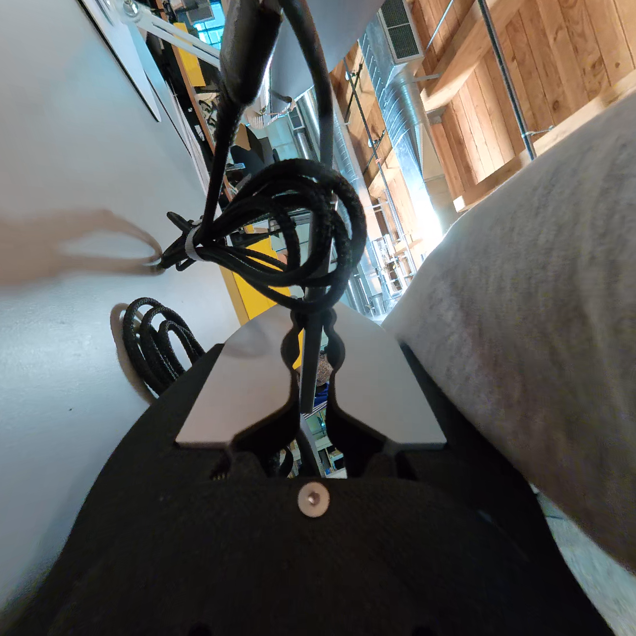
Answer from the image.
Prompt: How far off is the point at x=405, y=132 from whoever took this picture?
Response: Approx. 2.736 m.

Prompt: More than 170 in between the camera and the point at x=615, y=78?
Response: No.

